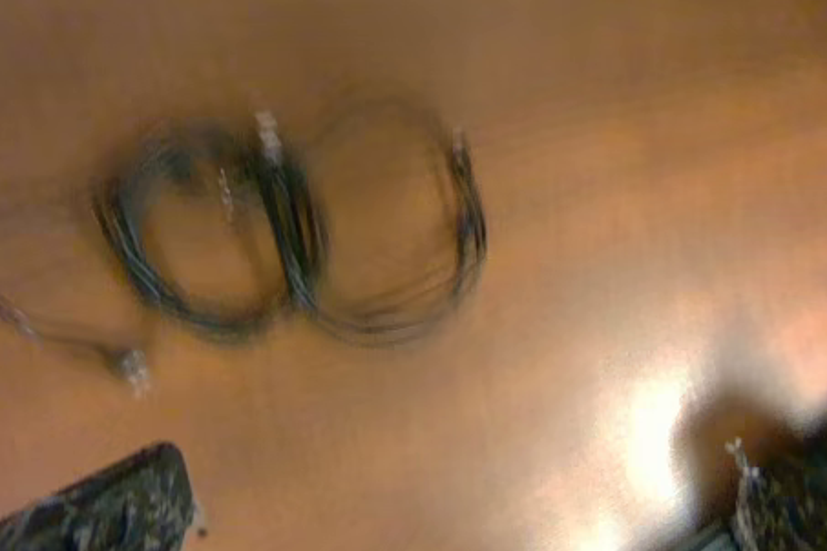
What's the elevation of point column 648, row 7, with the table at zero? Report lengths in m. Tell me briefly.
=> Its height is 0.000 meters.
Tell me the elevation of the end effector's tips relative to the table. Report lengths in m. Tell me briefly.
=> The tips are 0.293 meters up.
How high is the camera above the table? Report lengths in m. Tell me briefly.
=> The camera is at 0.387 meters.
